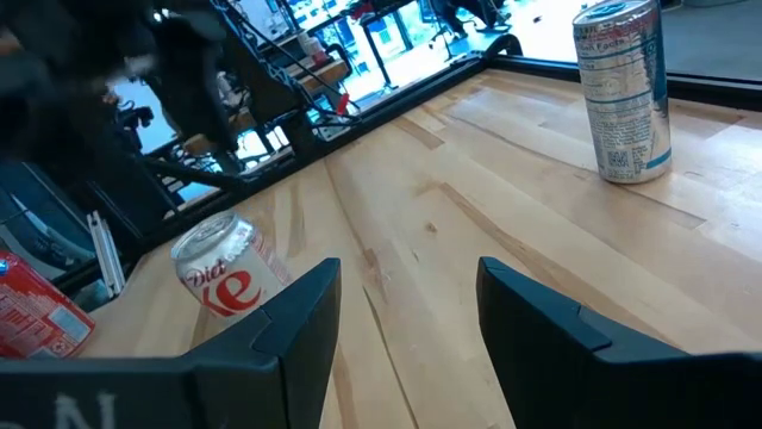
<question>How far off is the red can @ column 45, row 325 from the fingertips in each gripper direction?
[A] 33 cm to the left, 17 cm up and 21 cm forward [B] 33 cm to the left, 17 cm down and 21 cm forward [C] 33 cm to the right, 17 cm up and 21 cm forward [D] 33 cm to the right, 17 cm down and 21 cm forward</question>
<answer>B</answer>
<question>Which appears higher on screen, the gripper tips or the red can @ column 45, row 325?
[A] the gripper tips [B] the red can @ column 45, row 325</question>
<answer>A</answer>
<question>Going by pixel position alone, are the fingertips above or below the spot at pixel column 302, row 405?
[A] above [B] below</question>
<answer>A</answer>
